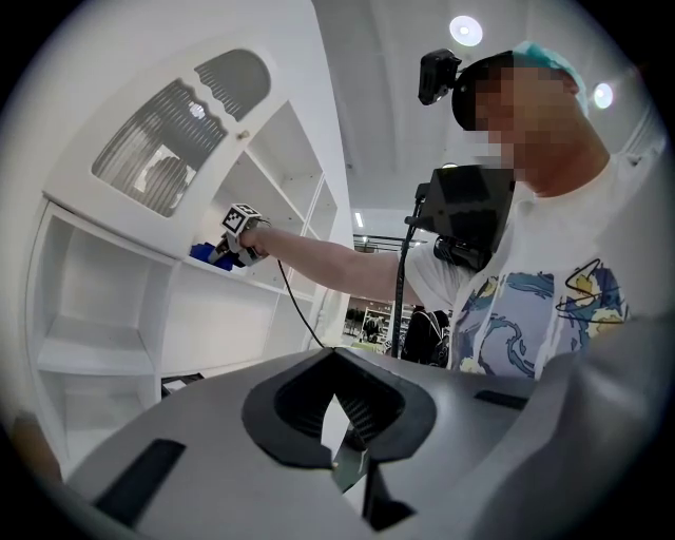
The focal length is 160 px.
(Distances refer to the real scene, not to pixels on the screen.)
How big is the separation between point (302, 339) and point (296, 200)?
74.5 cm

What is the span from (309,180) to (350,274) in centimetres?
64.7

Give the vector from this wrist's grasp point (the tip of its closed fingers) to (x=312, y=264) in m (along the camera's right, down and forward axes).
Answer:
(-0.066, -0.067, 0.278)

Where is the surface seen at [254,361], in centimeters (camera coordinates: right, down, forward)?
(-47.7, 53.5, 79.4)

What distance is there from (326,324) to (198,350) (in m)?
1.33

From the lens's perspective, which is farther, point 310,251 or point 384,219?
point 384,219

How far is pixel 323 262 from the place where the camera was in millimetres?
381

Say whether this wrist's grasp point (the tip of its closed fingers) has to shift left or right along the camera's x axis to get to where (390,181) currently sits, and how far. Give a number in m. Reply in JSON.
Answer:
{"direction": "right", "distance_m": 1.875}

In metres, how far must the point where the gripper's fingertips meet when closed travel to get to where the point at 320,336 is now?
1.62

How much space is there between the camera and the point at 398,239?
5523 millimetres

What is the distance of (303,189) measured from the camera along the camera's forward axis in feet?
2.50

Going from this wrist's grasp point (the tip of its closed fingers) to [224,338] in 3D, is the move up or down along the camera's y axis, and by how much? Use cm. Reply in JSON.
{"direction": "down", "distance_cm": 26.2}

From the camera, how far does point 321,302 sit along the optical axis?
1643mm

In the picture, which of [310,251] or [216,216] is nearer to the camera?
[310,251]

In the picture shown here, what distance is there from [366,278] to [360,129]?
218.34 inches

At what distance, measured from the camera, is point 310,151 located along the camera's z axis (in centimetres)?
64.4

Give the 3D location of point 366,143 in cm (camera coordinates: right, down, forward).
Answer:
(95.7, -401.8, 424.7)

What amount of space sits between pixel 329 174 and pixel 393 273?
1451 mm

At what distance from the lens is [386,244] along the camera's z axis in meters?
5.63

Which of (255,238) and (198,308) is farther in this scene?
(198,308)

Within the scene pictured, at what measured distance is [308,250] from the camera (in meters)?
0.39

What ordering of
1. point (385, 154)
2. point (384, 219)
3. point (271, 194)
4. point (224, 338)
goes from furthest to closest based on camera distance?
point (384, 219) > point (385, 154) > point (224, 338) > point (271, 194)

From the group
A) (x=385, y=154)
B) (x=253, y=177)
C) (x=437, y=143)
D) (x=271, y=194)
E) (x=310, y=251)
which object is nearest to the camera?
(x=310, y=251)

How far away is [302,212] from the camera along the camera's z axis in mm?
709

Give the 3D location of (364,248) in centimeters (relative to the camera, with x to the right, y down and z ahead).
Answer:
(102.2, -78.5, 572.8)

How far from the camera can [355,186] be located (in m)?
5.52

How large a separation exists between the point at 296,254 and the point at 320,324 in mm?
1342
